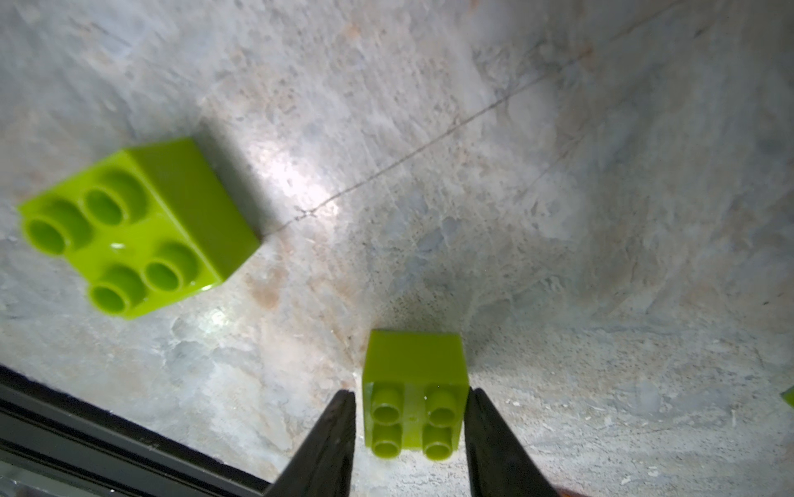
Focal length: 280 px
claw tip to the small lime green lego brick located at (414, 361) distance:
2 centimeters
